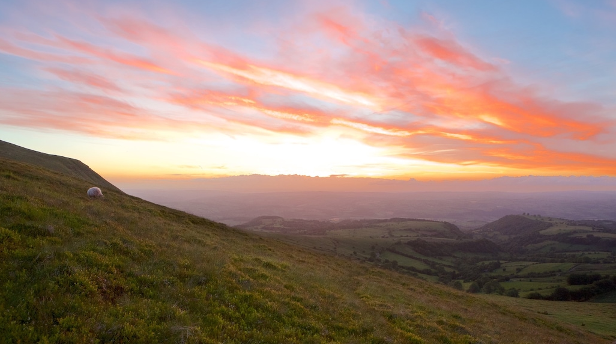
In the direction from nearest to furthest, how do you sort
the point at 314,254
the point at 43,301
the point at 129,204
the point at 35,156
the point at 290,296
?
1. the point at 43,301
2. the point at 290,296
3. the point at 129,204
4. the point at 314,254
5. the point at 35,156

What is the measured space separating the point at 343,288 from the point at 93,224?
56.2 ft

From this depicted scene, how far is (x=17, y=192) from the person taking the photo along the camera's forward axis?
15325 mm

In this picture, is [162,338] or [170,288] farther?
[170,288]

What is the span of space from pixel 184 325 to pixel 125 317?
1.73 meters

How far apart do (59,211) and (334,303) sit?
1601 centimetres

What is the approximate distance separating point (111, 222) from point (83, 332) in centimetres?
1124

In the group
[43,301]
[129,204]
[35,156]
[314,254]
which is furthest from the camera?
[35,156]

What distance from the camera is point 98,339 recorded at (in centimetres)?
715

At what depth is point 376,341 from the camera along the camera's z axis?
39.3 ft

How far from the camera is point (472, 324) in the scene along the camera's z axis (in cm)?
1932

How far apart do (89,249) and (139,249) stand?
249 cm

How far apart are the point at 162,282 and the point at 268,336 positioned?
5090 mm

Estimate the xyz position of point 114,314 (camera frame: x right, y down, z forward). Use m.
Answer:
(-6.01, 4.43, 8.28)

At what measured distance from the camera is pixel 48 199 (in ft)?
53.1

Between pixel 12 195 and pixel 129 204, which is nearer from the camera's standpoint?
pixel 12 195

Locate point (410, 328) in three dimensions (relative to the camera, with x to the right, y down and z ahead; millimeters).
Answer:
(5620, 8532, 14673)

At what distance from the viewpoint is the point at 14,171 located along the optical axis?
27176mm

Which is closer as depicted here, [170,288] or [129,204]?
[170,288]

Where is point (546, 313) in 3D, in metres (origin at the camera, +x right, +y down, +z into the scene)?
(38.10, 22.53, 43.00)

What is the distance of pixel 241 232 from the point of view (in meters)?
43.6

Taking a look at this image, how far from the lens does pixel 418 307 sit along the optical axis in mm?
20995

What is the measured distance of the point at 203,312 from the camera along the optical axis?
10142mm
